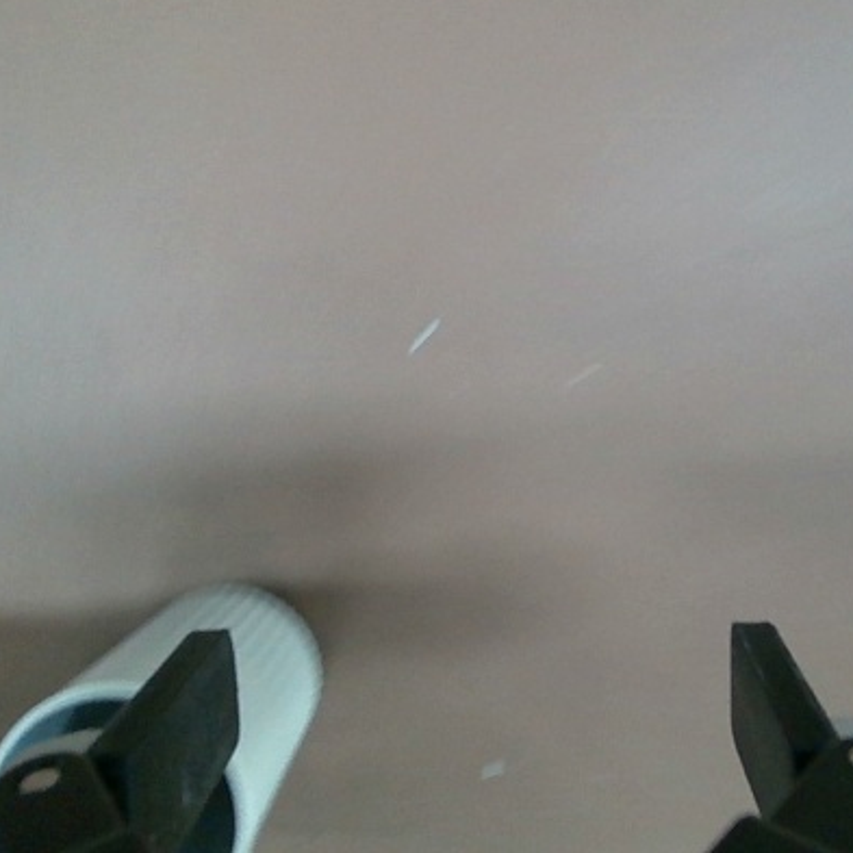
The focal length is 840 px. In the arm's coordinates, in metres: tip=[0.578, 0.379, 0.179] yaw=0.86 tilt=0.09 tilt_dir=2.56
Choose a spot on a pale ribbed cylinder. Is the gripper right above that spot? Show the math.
Pale ribbed cylinder: pixel (272, 645)
Where the gripper would land: (516, 472)
Offset right in the image: about -0.094 m
Offset up in the image: about -0.060 m
Image right, in the arm's axes = (cos(yaw), sin(yaw)) = (cos(0.86), sin(0.86)) = (0.652, 0.758)
Image up, in the arm's axes = (-sin(yaw), cos(yaw)) = (-0.758, 0.652)
Move = offset right * image right + offset up * image up = -0.094 * (0.652, 0.758) + (-0.060) * (-0.758, 0.652) = (-0.016, -0.110) m
Goal = tip + move = (0.578, 0.379) + (-0.016, -0.110) = (0.562, 0.269) m
Length of the move = sqrt((-0.016)^2 + (-0.110)^2) = 0.111 m
Lined up (within 0.02 m)? 0.111 >= 0.02, so no
